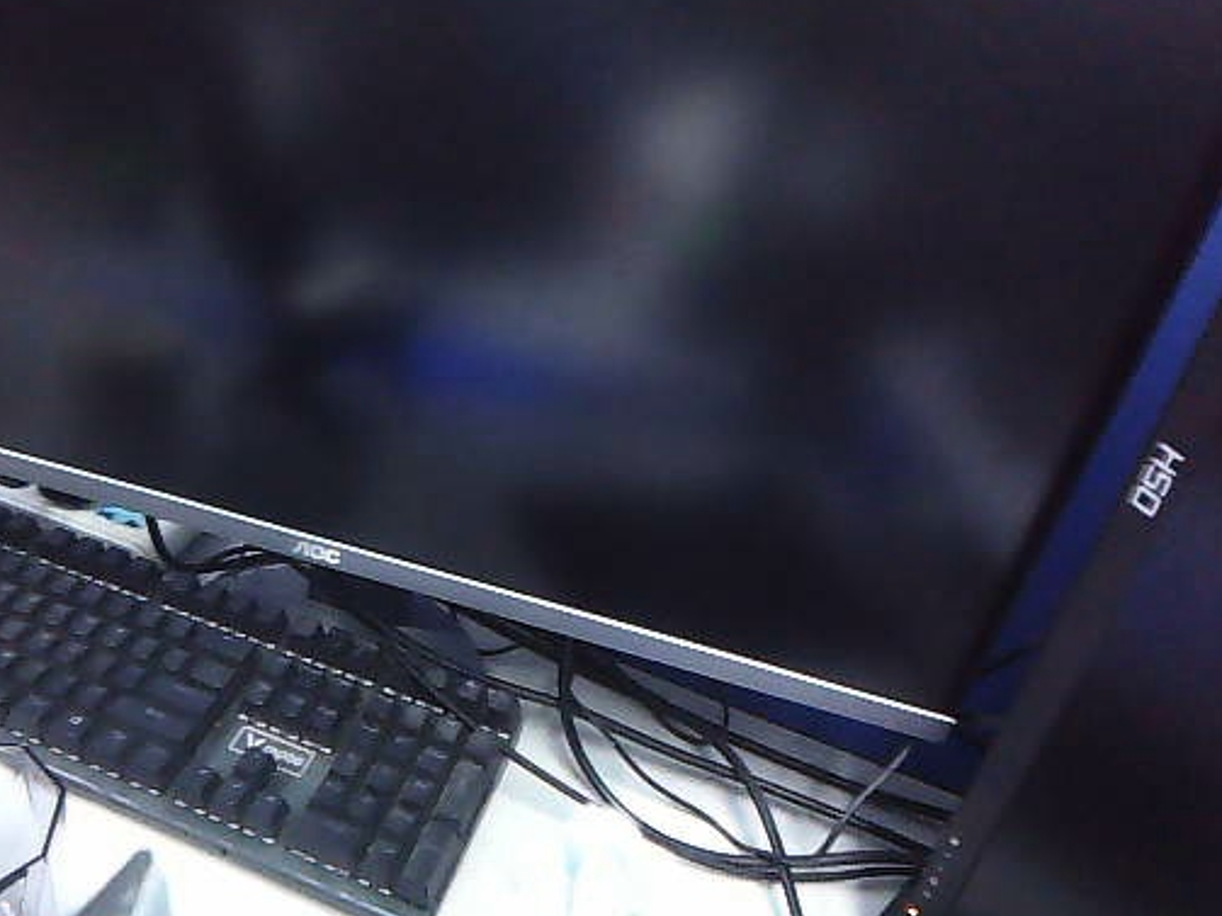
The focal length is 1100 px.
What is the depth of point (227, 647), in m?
0.613
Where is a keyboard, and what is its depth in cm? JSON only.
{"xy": [253, 727], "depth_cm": 58.1}
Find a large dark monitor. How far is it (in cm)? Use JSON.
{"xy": [642, 253], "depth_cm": 44.0}
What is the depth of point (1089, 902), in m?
0.458
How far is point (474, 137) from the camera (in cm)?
43.5
